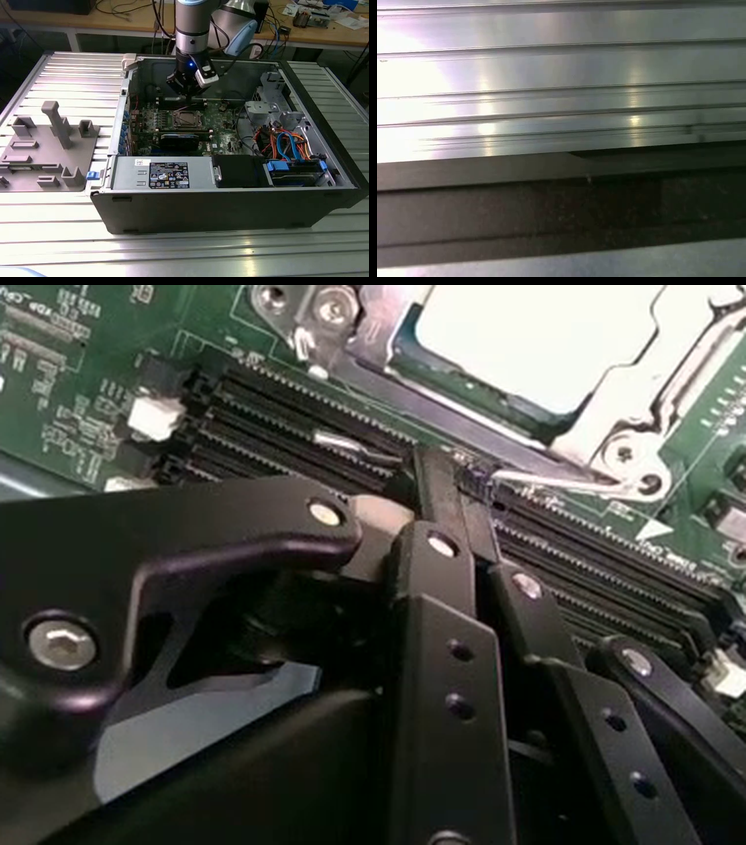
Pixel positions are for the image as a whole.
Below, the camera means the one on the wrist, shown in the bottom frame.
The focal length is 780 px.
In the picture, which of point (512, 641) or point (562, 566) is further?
point (562, 566)

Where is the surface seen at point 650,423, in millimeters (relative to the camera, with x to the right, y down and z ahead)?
(60, -31, 167)

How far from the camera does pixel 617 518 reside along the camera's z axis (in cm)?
18.5

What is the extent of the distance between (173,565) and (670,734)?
0.07 metres

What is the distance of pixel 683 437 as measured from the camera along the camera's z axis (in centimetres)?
17.2

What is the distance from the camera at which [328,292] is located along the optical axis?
154 millimetres

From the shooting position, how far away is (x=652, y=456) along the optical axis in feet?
0.57

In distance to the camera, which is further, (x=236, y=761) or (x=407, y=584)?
(x=407, y=584)

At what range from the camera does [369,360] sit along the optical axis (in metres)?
0.16

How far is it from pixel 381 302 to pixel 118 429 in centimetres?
6.9

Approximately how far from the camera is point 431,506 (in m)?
0.13

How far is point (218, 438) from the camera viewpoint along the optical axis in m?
0.18

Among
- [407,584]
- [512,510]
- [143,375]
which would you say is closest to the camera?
[407,584]

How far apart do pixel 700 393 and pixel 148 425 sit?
0.12m

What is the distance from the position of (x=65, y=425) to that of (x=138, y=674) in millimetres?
108

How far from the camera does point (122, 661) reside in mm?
72

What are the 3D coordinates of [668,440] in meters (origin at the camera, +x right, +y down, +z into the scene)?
(0.067, -0.028, 0.173)
